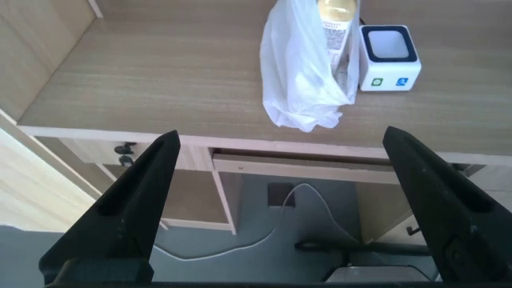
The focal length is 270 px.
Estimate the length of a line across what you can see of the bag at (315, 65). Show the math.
Physical size ≈ 16.0 cm
Endpoints: (261, 65), (358, 65)
Size in pixels = 358 - 261 = 97 px
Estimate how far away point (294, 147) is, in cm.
41.9
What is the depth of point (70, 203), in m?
0.725
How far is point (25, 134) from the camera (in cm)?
45.8
